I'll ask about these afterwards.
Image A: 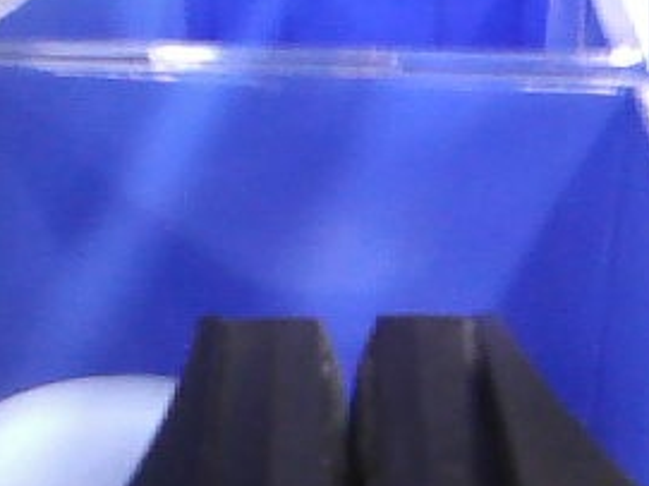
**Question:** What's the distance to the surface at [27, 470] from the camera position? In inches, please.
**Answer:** Somewhere near 17.0 in.

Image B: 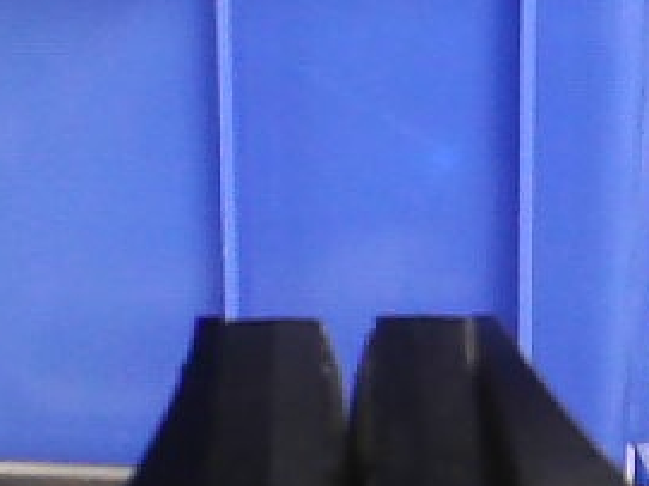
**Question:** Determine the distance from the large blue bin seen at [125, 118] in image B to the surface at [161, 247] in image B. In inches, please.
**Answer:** Somewhere around 1.2 in.

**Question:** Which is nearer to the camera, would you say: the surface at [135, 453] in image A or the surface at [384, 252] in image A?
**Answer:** I'd say the surface at [135, 453] in image A.

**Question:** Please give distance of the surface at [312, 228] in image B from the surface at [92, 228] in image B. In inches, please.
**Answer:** I'd say 2.0 in.

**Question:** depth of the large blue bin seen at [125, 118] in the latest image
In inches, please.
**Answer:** About 10.6 in.

